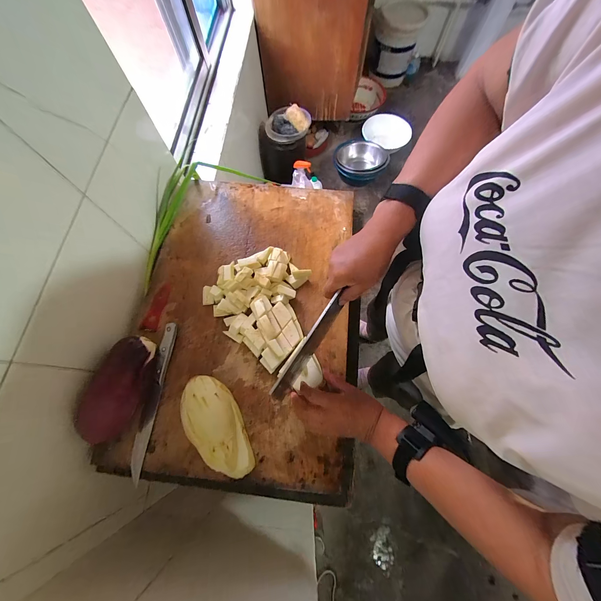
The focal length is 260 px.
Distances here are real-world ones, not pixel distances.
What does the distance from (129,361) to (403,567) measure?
125.5cm

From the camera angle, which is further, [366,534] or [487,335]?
[366,534]

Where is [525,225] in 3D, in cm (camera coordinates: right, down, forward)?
(16.3, -5.4, 18.7)

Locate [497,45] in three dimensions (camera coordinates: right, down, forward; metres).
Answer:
(0.202, -0.261, 0.264)

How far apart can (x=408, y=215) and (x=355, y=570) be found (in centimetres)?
124.8

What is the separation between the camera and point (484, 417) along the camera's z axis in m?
0.224

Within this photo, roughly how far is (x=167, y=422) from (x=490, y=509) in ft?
1.455

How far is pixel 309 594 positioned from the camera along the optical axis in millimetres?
383

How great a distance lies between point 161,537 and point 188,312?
16.65 inches

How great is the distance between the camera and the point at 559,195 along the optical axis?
0.552 ft

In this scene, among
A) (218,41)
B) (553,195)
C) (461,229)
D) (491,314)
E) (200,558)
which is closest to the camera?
(553,195)

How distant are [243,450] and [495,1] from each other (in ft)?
7.027

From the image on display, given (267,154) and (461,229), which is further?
(267,154)

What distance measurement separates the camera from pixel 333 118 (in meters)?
1.452

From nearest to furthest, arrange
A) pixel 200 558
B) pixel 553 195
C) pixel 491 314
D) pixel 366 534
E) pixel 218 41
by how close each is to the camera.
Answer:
pixel 553 195, pixel 491 314, pixel 200 558, pixel 366 534, pixel 218 41

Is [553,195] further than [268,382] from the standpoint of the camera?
No

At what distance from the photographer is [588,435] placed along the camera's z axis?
0.531ft

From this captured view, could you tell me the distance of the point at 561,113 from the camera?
0.568ft

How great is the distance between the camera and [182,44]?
93.4 cm

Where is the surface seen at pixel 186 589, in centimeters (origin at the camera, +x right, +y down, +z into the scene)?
(-16.8, 42.7, 38.0)

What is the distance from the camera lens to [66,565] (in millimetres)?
382

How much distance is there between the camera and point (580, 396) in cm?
16.5

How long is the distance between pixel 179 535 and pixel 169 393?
11.67 inches
